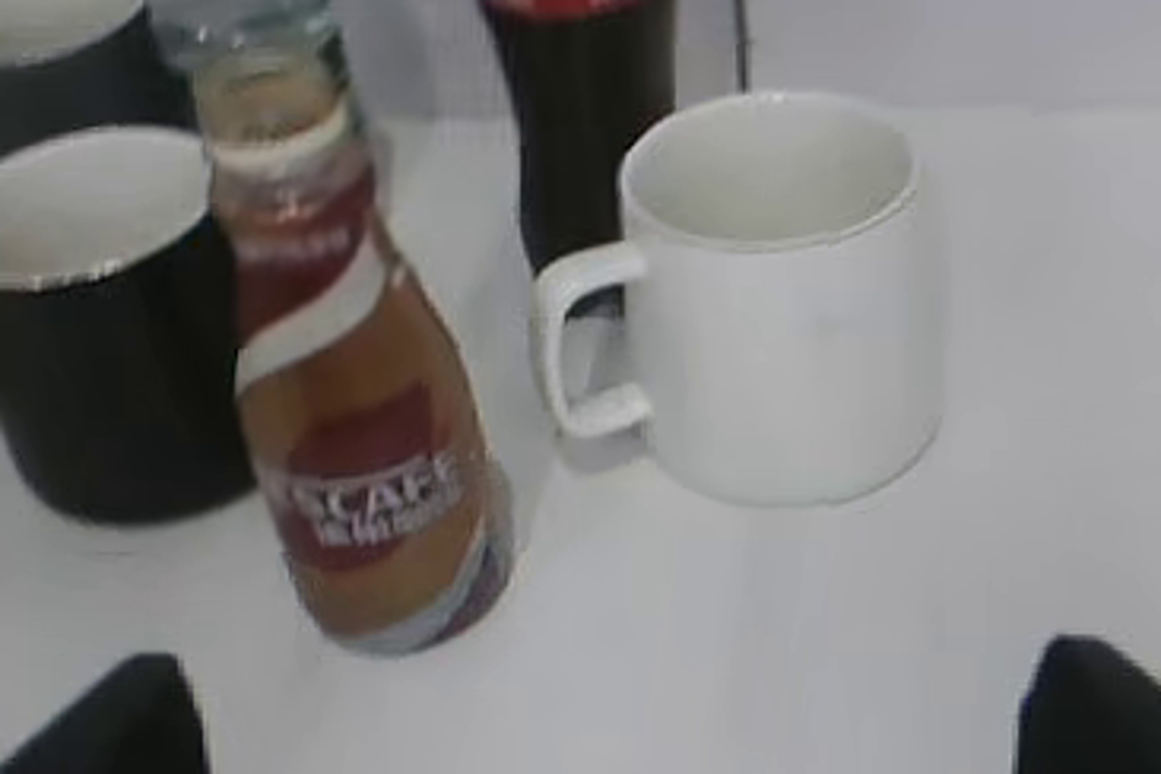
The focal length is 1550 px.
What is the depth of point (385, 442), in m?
0.35
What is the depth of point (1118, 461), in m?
0.43
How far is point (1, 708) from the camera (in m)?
0.40
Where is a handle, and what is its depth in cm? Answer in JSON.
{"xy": [613, 264], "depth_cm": 39.7}
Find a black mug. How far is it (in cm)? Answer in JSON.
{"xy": [122, 293], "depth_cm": 40.7}
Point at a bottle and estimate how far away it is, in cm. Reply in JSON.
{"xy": [375, 467], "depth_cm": 35.8}
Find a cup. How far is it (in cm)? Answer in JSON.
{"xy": [775, 264], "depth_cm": 38.0}
